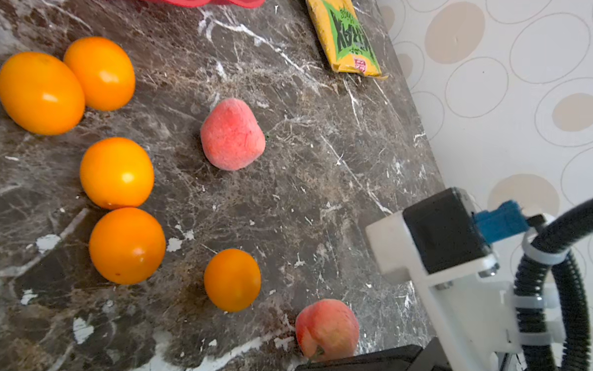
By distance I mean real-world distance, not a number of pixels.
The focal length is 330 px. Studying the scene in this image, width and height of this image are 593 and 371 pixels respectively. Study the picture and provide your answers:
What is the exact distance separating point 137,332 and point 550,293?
0.619 feet

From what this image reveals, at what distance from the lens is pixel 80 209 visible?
151 mm

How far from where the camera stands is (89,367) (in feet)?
0.425

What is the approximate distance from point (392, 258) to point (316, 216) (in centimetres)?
14.5

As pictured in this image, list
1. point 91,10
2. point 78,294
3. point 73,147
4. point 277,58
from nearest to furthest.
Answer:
point 78,294
point 73,147
point 91,10
point 277,58

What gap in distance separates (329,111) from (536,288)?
28.8 centimetres

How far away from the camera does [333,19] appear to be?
17.72 inches

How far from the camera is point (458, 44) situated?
73.3 centimetres

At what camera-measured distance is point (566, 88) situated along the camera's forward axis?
63.9cm

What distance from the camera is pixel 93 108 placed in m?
0.176

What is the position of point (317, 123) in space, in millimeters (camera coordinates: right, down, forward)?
(20, -60, 372)

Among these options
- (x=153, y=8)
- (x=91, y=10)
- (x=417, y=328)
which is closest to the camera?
(x=91, y=10)

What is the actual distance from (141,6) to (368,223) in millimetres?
287

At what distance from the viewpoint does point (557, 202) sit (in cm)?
64.4

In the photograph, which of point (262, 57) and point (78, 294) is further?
point (262, 57)

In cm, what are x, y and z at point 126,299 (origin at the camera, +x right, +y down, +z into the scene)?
(-8.5, 5.3, 15.2)

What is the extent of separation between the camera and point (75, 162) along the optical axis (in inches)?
6.20

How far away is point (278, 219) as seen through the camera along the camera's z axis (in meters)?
0.266

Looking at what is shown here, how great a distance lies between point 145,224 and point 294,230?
0.148 metres

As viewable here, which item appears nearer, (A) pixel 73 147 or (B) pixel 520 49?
(A) pixel 73 147

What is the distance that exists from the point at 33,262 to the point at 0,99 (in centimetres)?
7.2

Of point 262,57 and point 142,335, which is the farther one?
point 262,57

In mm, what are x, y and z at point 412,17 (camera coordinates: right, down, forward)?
(238, -329, 786)
